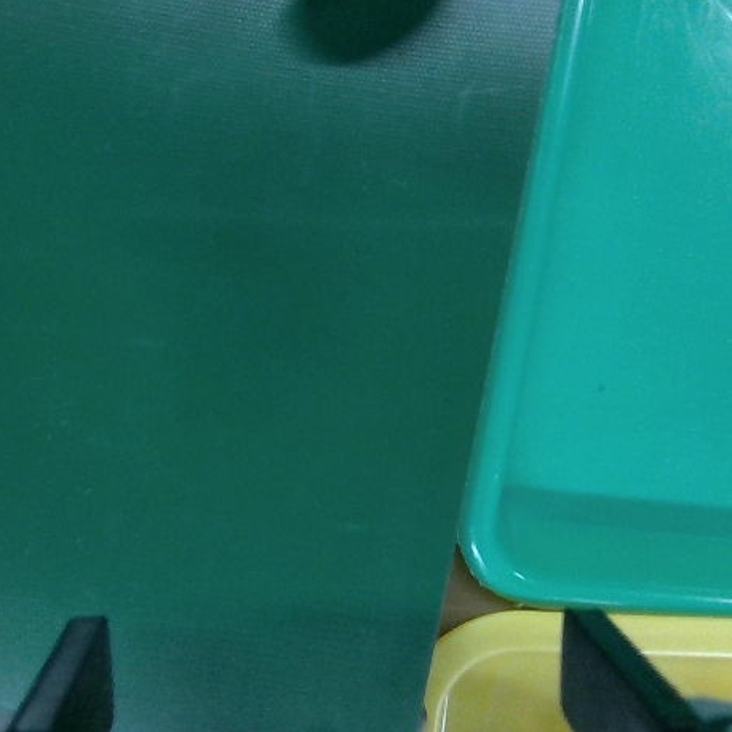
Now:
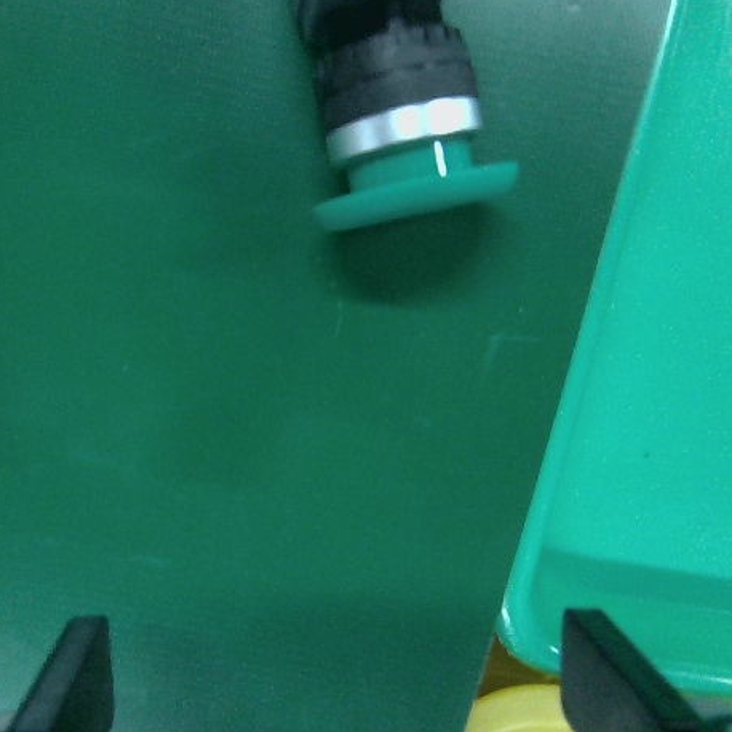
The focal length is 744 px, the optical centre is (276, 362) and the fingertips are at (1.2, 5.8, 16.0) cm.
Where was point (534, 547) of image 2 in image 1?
[496, 481]
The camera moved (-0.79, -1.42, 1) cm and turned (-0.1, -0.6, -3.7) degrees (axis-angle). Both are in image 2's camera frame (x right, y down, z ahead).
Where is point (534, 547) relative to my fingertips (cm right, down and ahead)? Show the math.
Match in image 1: (496, 481)
Lens distortion: small
Without the rotation = (496, 481) rotated by (0.1, 0.6, 3.7) degrees = (496, 494)
Disparity in y = 494 - 547 = -53 px
Pixels from centre = 494 - 362 = 132 px
Depth = (focal length * move down - pixels from centre * move ahead) / disparity = (744 * (-1.42) - 132 * 1) / (-53) = (-1056.48 - 132) / (-53) = -1188.48 / (-53) = 22.4 cm
Right of the camera = (x - centre x) * depth / focal length = (534 - 276) * 22.4 / 744 = 7.8 cm
Down from the camera = (y - centre y) * depth / focal length = (547 - 362) * 22.4 / 744 = 5.6 cm
From the fingertips = (right, down, depth) - fingertips = (7.8, 5.6, 22.4) - (1.2, 5.8, 16.0) = (6.6, -0.2, 6.4) cm
Is that point where the fingertips would close? no
